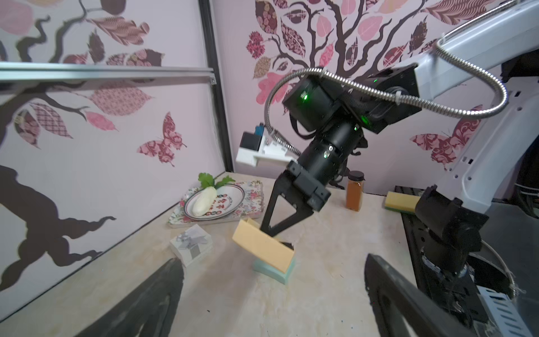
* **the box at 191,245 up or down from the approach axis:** down
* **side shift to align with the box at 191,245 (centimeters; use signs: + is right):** -18.5
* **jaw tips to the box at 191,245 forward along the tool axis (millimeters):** 244
